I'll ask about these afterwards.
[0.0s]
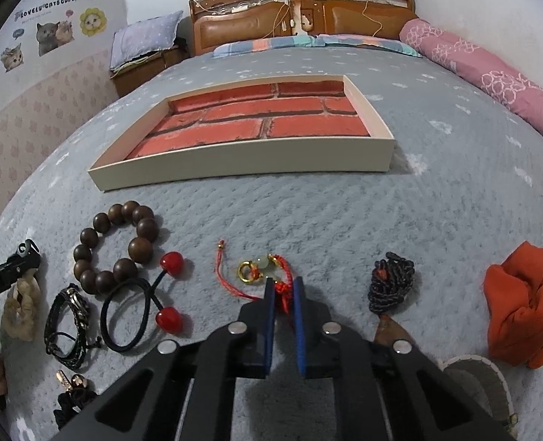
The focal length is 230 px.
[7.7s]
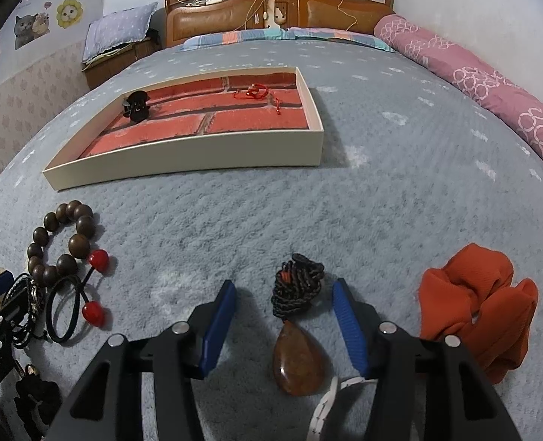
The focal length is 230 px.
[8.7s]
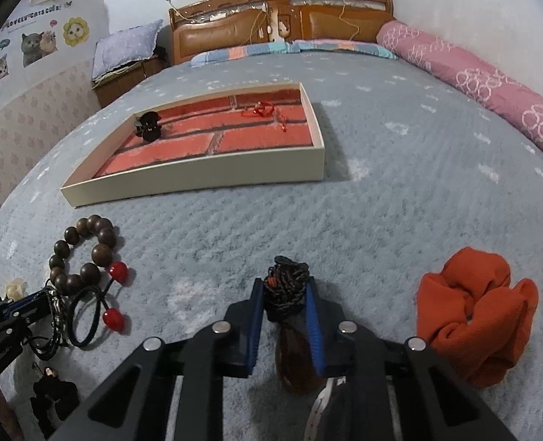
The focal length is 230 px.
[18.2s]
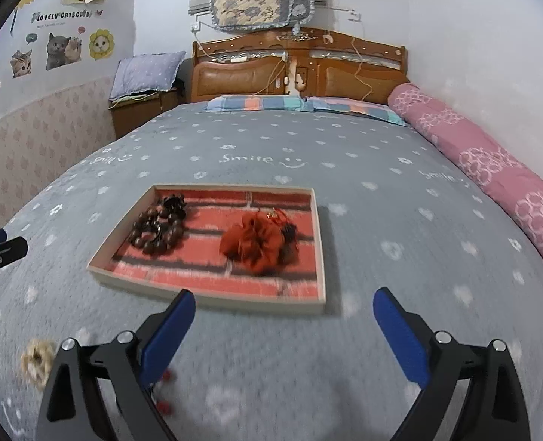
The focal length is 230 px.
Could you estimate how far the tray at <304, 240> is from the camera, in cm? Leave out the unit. 35.1
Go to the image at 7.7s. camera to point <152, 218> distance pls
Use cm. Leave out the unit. 15.7
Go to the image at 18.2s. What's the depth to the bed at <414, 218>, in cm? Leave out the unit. 39.8
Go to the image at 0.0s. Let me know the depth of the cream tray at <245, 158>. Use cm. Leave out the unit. 18.7
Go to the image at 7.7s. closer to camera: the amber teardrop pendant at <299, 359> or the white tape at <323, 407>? white tape
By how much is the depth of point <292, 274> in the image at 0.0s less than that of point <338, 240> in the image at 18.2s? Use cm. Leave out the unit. 22.4
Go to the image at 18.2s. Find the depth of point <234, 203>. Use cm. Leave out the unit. 43.4
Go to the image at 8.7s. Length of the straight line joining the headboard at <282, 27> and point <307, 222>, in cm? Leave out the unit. 178.4
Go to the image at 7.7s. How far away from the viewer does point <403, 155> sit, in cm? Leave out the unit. 19.8
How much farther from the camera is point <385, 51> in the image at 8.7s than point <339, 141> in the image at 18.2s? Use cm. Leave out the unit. 19.2
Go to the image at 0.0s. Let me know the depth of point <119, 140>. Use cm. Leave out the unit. 26.3
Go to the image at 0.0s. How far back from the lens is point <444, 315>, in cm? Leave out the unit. 9.6
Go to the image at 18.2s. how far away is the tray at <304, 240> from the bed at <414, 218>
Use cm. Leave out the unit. 24.0
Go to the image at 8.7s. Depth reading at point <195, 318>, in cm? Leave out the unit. 12.6
